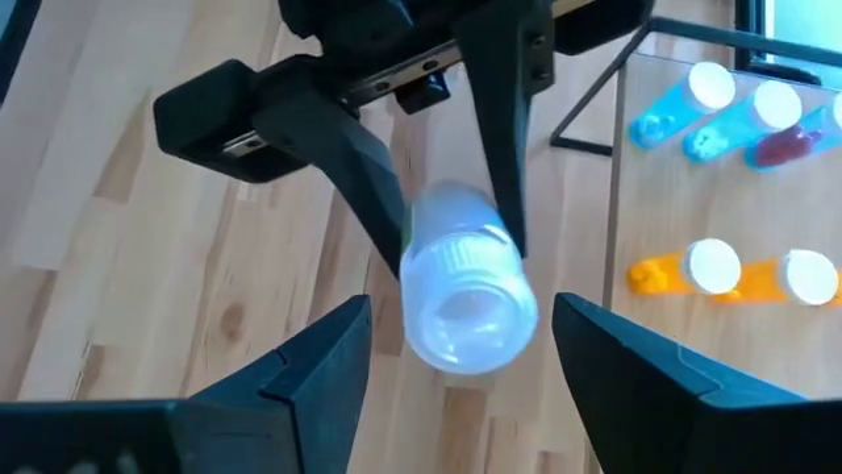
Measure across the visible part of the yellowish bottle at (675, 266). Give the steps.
Real size ~ 6.0 cm
Endpoints: (632, 266), (740, 266)
Size in pixels = 740 - 632 = 108 px
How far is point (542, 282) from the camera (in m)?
0.404
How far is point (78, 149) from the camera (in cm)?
38.7
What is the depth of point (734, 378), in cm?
6.3
